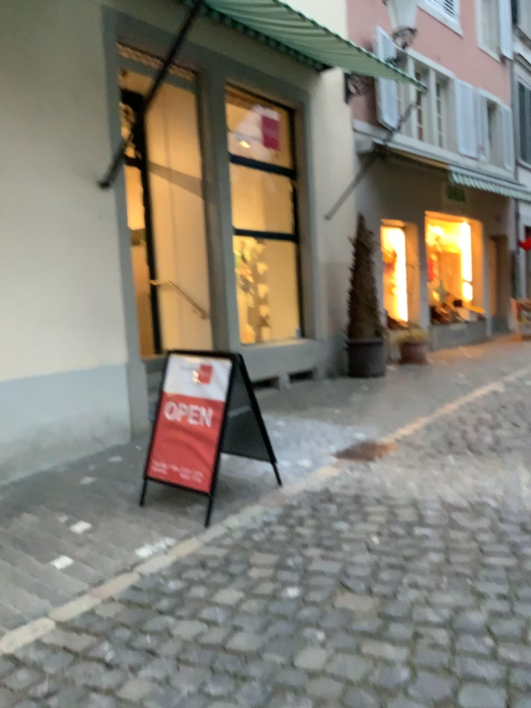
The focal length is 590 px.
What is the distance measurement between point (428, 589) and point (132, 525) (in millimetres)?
1849

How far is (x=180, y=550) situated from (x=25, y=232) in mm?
2833

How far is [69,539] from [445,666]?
2274 mm

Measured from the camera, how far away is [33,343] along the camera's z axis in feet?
15.5

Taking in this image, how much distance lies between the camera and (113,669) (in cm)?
223

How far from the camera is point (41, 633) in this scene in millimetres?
2533

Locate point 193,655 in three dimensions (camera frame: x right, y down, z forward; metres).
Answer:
(-0.27, 1.17, 2.24)

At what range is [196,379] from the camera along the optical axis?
3779mm

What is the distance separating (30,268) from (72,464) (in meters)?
1.58

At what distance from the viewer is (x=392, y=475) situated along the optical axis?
13.4ft

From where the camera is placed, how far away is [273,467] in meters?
4.24

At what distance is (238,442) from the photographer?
13.3 feet

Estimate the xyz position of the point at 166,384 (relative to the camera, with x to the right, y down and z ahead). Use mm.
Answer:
(-654, 254, 3928)

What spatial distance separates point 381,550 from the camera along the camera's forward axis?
2938 millimetres

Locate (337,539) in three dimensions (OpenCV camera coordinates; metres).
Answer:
(0.39, 1.03, 3.15)

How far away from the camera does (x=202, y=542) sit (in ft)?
10.8

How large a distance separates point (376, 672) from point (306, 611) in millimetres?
486

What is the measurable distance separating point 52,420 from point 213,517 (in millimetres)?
1841
